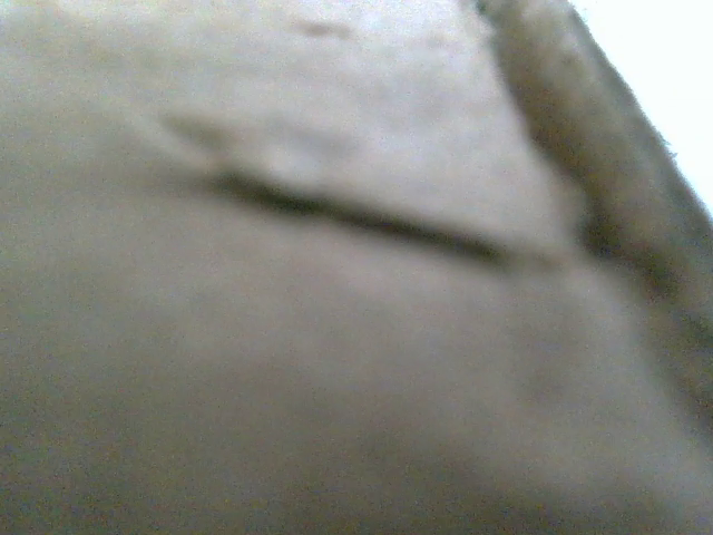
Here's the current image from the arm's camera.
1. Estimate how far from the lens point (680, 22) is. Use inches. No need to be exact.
10 in.
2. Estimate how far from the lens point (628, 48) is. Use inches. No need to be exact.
10 in.
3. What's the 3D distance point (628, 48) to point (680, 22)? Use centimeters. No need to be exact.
4 cm.
